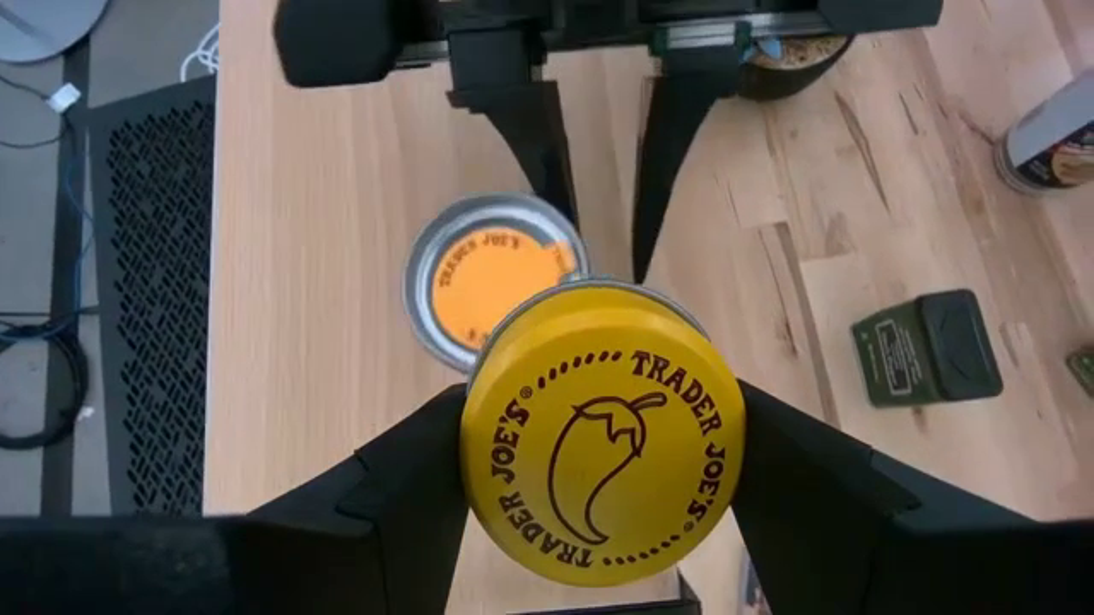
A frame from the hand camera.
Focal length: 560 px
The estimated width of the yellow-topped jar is 1.8 inches.
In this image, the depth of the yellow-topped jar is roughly 3.4 inches.
